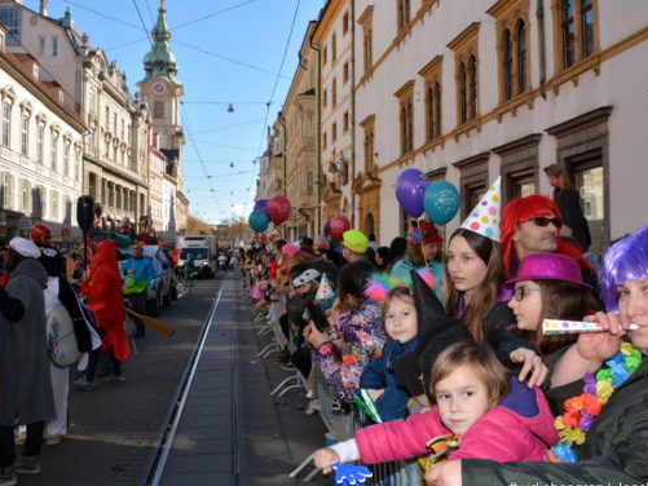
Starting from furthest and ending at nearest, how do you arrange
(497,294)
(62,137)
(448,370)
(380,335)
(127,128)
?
(127,128) → (62,137) → (380,335) → (497,294) → (448,370)

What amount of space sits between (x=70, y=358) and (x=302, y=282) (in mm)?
2564

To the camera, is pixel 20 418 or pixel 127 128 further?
pixel 127 128

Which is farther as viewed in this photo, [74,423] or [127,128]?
[127,128]

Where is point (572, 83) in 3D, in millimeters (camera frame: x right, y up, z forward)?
(4611, 2964, 11589)

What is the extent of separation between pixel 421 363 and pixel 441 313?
1.24 ft

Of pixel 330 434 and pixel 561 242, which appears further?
pixel 330 434

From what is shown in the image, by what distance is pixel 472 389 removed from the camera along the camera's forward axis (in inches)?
89.2

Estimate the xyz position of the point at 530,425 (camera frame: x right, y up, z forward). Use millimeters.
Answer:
(712, -629, 2149)

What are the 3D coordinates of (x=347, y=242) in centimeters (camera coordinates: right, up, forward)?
(30, 1, 818)

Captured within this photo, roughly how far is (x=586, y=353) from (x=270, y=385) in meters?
6.82

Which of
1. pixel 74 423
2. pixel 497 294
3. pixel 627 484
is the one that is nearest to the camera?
pixel 627 484

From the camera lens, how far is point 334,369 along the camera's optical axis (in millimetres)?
4909

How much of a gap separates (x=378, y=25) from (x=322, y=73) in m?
13.0

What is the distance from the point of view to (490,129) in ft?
49.9

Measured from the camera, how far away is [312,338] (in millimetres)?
5346

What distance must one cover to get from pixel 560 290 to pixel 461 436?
82 centimetres

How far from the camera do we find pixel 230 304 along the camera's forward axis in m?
21.6

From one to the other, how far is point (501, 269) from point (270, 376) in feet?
20.2

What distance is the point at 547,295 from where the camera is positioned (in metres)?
2.63

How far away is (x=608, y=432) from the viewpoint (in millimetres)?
1539

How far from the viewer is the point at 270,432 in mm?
6338

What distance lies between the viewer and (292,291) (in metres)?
9.38
